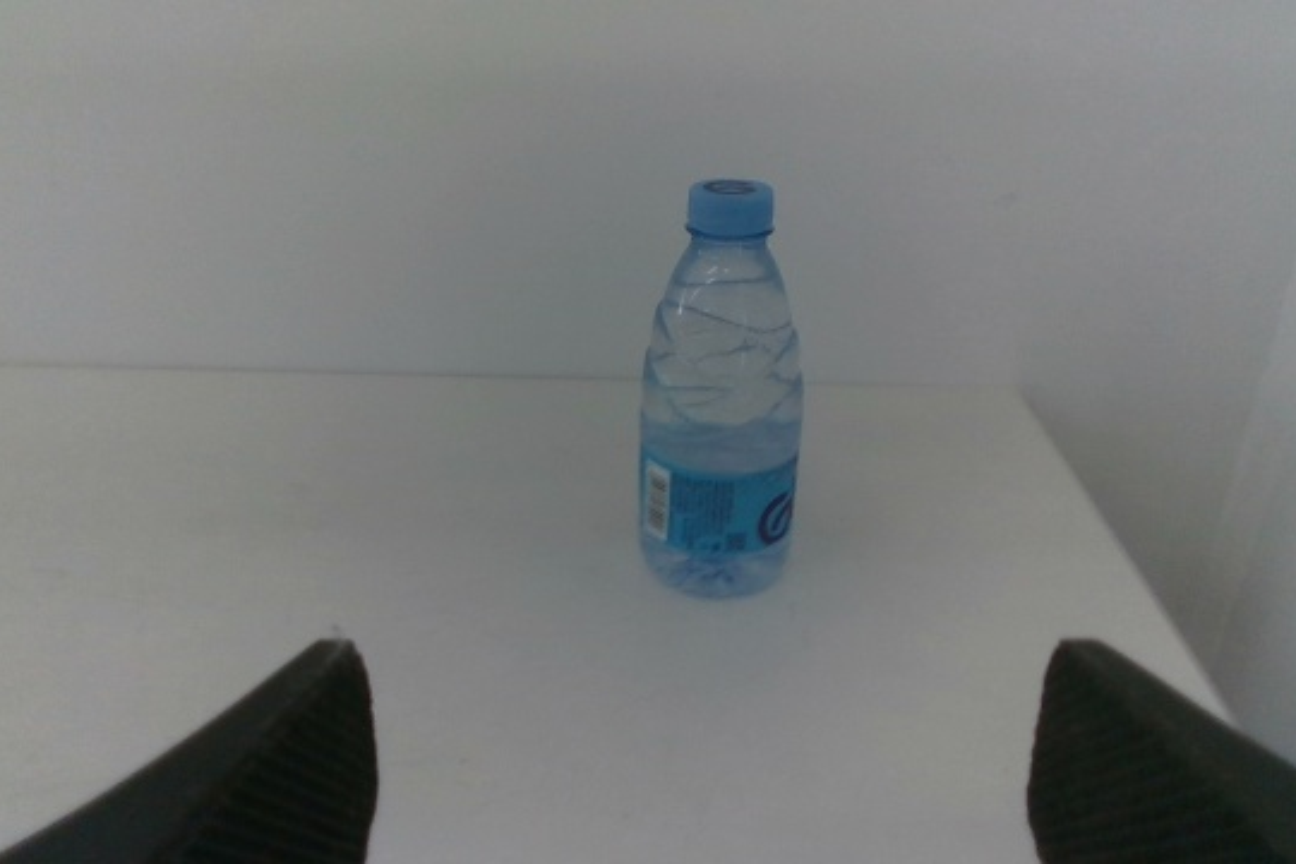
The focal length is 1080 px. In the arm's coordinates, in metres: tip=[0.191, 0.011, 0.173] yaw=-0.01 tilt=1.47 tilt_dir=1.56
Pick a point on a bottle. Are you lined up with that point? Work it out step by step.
Bottle: pixel (721, 363)
Where the gripper would land if lowered straight down: below the picture
Error right in the picture ≈ 0.023 m
Error up in the picture ≈ 0.284 m
Picture right, in the arm's axes = (cos(yaw), sin(yaw)) = (cos(-0.01), sin(-0.01)) = (1.000, -0.010)
Picture up, in the arm's axes = (-sin(yaw), cos(yaw)) = (0.010, 1.000)
Move = error right × picture right + error up × picture up = 0.023 × (1.000, -0.010) + 0.284 × (0.010, 1.000) = (0.026, 0.284) m
New position = tip + move = (0.191, 0.011) + (0.026, 0.284) = (0.217, 0.295) m
Length of the move = √(0.026² + 0.284²) = 0.285 m
Lined up (within 0.02 m)? 0.285 ≥ 0.02, so no
